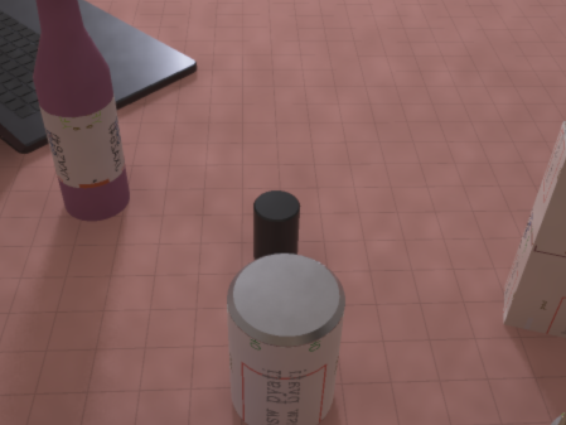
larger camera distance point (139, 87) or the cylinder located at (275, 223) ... point (139, 87)
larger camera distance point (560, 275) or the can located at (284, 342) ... point (560, 275)
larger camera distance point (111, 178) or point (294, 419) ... point (111, 178)
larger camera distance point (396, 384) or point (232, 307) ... point (396, 384)
